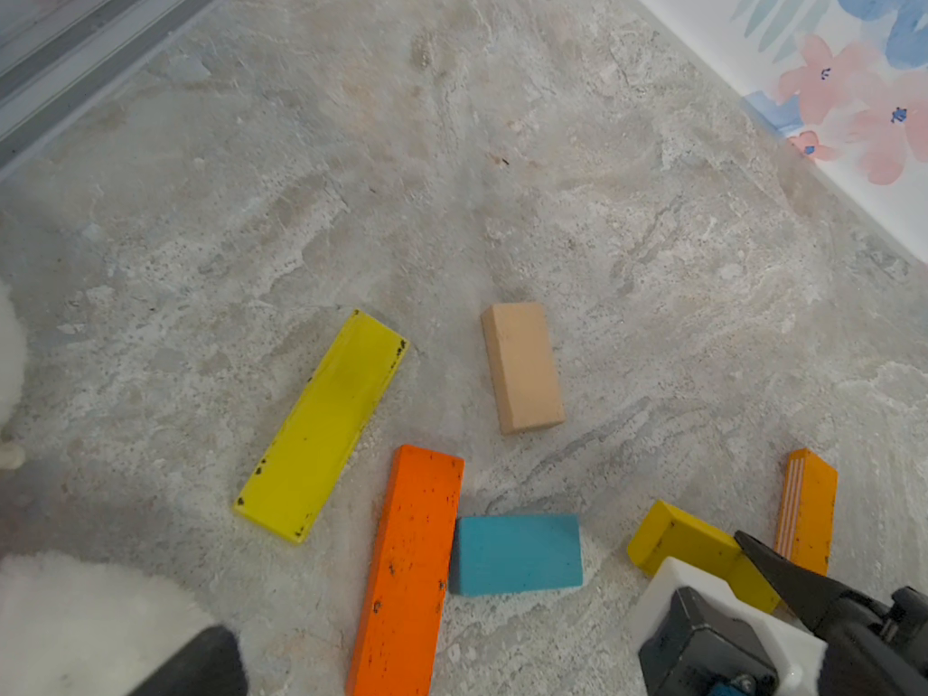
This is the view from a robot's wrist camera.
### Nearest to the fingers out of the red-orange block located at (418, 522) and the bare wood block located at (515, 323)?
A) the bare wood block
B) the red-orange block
B) the red-orange block

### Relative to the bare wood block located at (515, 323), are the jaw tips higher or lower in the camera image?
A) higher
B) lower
B) lower

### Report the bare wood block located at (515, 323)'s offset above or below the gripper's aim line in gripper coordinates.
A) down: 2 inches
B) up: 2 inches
A) down: 2 inches

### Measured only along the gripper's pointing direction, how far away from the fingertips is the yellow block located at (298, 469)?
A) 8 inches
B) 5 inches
B) 5 inches

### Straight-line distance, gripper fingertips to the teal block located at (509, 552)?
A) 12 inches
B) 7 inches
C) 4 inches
B) 7 inches

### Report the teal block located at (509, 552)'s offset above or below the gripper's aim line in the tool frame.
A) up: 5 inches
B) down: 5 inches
B) down: 5 inches

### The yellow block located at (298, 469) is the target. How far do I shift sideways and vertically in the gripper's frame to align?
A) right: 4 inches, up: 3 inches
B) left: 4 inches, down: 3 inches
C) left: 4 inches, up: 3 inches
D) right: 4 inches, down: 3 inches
B) left: 4 inches, down: 3 inches

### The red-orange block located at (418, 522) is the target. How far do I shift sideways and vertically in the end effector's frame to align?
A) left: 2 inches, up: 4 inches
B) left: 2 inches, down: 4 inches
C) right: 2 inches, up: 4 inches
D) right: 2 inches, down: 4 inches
B) left: 2 inches, down: 4 inches

